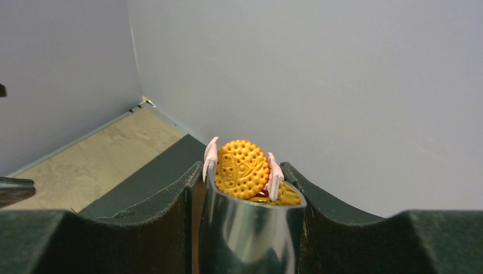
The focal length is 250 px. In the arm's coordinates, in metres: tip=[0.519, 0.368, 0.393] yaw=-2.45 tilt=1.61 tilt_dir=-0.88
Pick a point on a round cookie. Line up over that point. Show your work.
Round cookie: pixel (242, 168)
Spot straight below the gripper: (243, 166)
Offset right in the image ≈ -0.002 m
Offset up in the image ≈ -0.012 m
Image right, in the arm's axes = (cos(yaw), sin(yaw)) = (cos(-2.45), sin(-2.45)) = (-0.770, -0.638)
Image up, in the arm's axes = (-sin(yaw), cos(yaw)) = (0.638, -0.770)
Move = offset right × image right + offset up × image up = -0.002 × (-0.770, -0.638) + (-0.012) × (0.638, -0.770) = (-0.006, 0.011) m
Target = tip + move = (0.519, 0.368) + (-0.006, 0.011) = (0.513, 0.379) m
Distance to move = √((-0.006)² + 0.011²) = 0.013 m
Lined up to begin with (within 0.02 m)? 0.013 < 0.02, so yes
